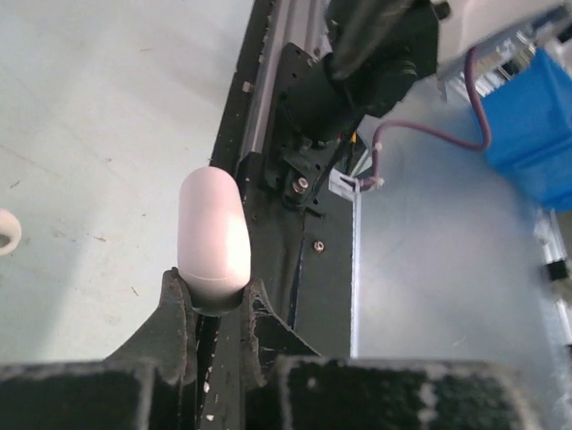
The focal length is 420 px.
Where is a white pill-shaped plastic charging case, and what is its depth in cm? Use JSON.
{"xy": [212, 228], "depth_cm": 13.1}
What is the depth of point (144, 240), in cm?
27.7
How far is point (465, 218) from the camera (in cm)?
52.8
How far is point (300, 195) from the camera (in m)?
0.354
